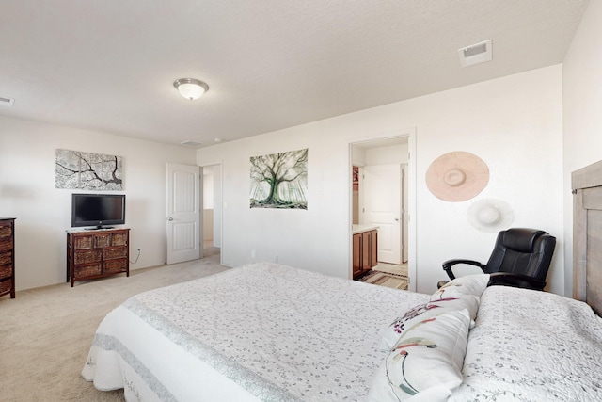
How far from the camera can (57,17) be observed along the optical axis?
169cm

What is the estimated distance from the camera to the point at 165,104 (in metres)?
3.22

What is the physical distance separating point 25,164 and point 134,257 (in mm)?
2137

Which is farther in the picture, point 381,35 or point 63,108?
point 63,108

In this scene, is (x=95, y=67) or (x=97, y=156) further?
(x=97, y=156)

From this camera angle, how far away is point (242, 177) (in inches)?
197

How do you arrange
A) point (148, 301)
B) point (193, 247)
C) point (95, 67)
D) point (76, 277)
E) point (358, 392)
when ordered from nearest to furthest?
point (358, 392)
point (148, 301)
point (95, 67)
point (76, 277)
point (193, 247)

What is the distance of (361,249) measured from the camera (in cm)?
425

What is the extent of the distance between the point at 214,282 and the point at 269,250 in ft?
8.14

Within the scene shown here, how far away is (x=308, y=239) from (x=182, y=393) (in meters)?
2.99

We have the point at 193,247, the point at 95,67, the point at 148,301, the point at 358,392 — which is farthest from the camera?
the point at 193,247

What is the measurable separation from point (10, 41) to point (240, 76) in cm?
165

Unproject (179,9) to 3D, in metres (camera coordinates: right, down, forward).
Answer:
(-0.75, -1.18, 1.63)

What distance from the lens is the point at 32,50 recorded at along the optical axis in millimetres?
2041

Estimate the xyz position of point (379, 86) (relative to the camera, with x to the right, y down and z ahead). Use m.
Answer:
(0.82, -1.19, 2.74)

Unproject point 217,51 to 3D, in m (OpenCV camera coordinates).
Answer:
(-0.66, -1.18, 2.09)

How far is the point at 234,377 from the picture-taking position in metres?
1.01

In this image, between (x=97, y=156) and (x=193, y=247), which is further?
(x=193, y=247)

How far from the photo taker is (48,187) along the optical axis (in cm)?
405

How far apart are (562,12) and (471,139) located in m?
1.18

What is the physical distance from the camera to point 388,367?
84 cm

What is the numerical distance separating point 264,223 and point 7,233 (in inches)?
131

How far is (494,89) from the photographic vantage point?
2.59m
